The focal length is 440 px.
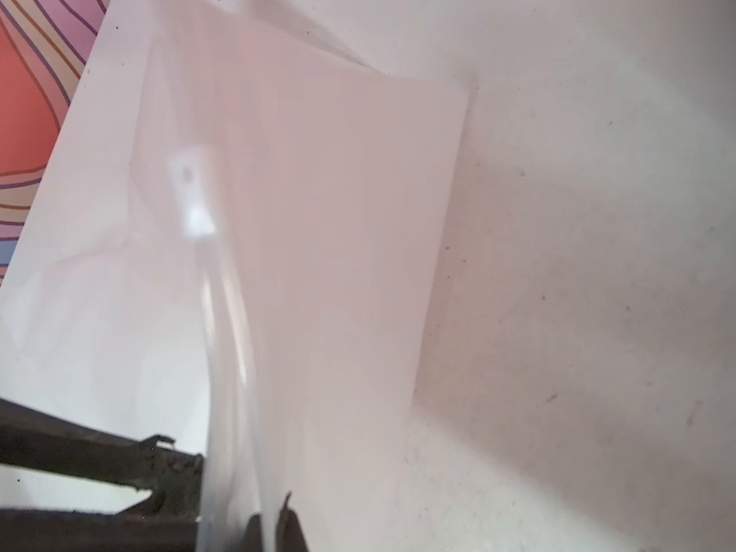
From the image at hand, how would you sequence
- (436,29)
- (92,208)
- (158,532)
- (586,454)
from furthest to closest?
1. (92,208)
2. (436,29)
3. (586,454)
4. (158,532)

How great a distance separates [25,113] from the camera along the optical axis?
0.386m

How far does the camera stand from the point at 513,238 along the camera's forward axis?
0.176m

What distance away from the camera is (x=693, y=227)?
0.155 metres

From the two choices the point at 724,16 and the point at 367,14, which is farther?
the point at 367,14

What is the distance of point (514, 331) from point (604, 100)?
8.0 centimetres

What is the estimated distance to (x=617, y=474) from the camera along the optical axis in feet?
0.494

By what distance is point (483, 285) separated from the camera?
0.177m

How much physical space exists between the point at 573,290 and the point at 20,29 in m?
0.497

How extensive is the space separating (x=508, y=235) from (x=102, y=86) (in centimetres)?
36.5

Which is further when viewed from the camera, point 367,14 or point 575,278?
point 367,14

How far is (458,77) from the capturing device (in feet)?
0.648

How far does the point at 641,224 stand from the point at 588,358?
4.2cm

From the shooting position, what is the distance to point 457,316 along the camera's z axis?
17.9 centimetres

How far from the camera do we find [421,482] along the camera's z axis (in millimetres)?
173

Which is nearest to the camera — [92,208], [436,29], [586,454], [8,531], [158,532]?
[8,531]

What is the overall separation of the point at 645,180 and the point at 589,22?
0.197 ft

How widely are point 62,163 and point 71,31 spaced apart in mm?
142

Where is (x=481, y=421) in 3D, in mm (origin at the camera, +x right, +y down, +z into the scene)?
(38, 49, 169)

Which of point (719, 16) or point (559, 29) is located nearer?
point (719, 16)

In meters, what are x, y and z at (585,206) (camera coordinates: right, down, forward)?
(0.070, -0.022, 0.168)

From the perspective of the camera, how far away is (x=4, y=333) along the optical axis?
0.346 metres

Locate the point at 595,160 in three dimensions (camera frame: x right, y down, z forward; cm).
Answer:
(7.4, -3.6, 17.0)
